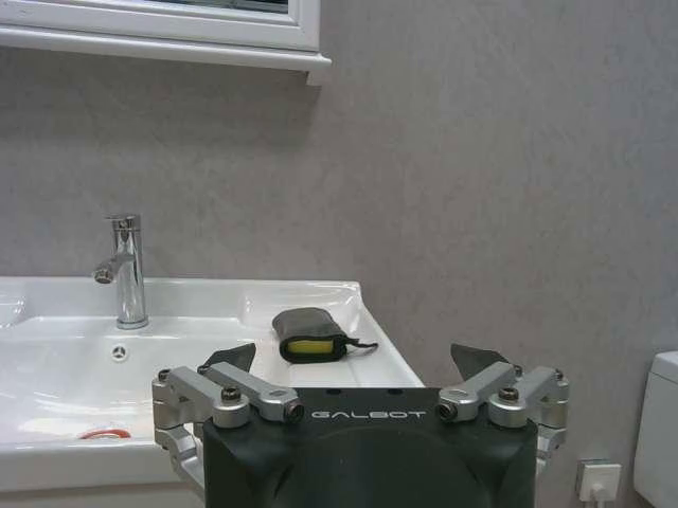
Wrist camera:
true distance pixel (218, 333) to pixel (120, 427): 198 millimetres
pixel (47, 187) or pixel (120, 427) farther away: Pixel (47, 187)
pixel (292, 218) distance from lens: 792 millimetres
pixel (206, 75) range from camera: 733 millimetres
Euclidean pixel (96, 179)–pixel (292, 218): 356 millimetres
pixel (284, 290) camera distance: 784 millimetres
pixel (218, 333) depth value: 712 millimetres
